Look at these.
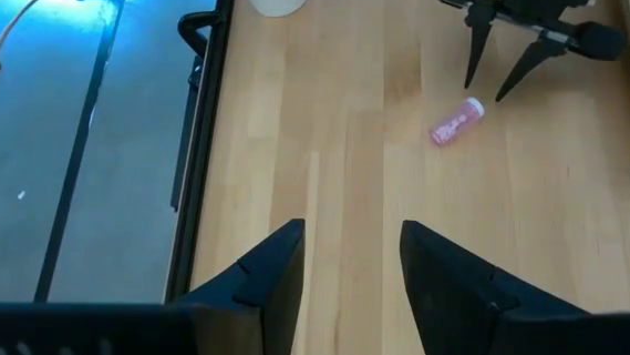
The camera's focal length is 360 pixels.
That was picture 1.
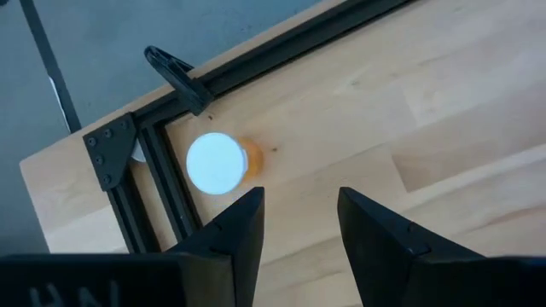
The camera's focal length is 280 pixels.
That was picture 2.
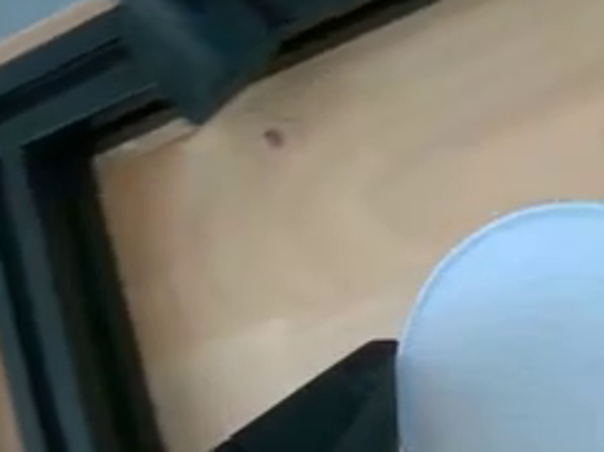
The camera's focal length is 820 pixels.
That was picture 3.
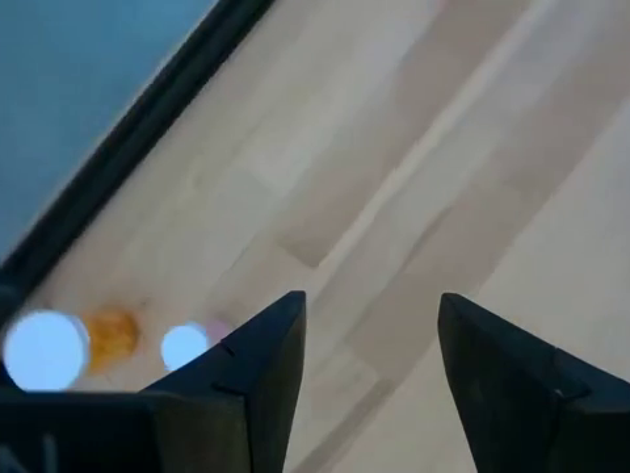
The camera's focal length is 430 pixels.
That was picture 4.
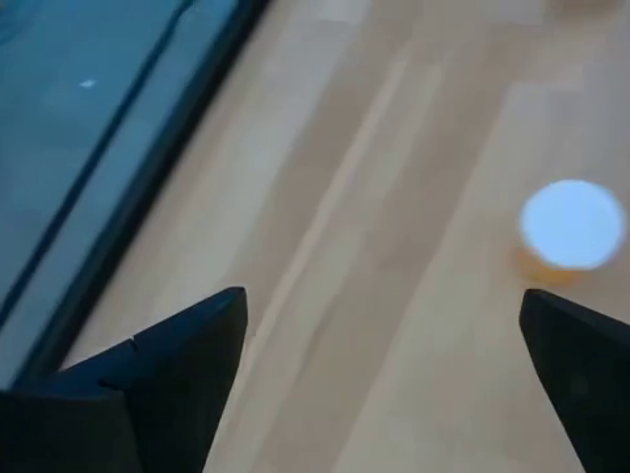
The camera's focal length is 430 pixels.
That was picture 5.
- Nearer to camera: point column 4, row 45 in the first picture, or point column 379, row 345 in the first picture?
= point column 379, row 345 in the first picture
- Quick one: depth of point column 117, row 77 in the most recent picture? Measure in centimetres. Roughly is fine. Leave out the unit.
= 179
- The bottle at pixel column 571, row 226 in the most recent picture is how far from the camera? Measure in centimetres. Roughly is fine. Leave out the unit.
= 20
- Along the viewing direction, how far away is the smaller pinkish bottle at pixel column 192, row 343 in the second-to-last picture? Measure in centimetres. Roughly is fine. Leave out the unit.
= 23
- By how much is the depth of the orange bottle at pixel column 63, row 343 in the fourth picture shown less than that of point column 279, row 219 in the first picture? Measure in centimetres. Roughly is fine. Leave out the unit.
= 21
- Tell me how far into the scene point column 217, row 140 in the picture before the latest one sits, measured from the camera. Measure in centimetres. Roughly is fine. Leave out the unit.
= 31
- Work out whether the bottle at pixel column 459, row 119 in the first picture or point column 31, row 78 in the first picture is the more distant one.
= point column 31, row 78 in the first picture
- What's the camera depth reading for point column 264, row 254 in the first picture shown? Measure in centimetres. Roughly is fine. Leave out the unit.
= 8
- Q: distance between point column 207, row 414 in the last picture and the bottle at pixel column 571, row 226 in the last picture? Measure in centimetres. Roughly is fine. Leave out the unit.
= 19
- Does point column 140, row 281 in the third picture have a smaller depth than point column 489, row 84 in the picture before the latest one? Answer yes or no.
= yes
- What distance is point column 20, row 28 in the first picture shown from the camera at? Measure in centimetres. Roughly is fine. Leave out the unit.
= 212
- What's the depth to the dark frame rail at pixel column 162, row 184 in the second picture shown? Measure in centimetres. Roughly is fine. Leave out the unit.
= 26
